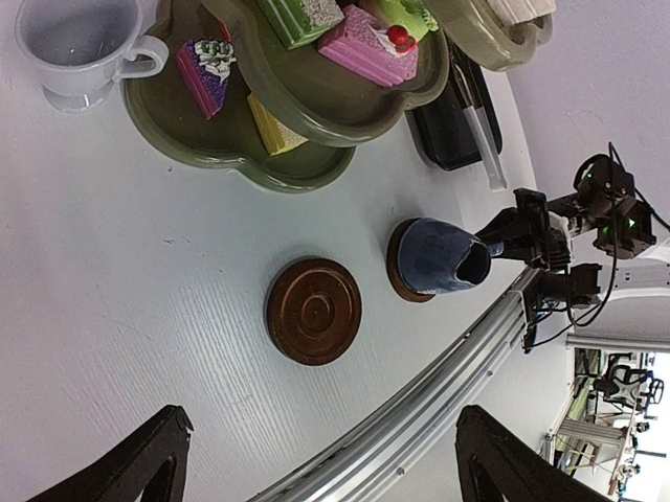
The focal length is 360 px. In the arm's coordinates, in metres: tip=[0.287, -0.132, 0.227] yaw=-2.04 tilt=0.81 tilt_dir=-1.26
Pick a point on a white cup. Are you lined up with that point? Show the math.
White cup: at (82, 44)
Spot straight below the gripper: (163, 327)
Error right in the image: about -0.098 m
Error up in the image: about 0.218 m
Image right, in the arm's axes = (cos(yaw), sin(yaw)) = (cos(-2.04), sin(-2.04)) = (-0.452, -0.892)
Image up, in the arm's axes = (-sin(yaw), cos(yaw)) = (0.892, -0.452)
Move = error right * image right + error up * image up = -0.098 * (-0.452, -0.892) + 0.218 * (0.892, -0.452) = (0.239, -0.011) m
New position = tip + move = (0.287, -0.132) + (0.239, -0.011) = (0.526, -0.143) m
Distance to move = sqrt(0.239^2 + (-0.011)^2) = 0.239 m
Lined up (within 0.02 m)? 0.239 >= 0.02, so no
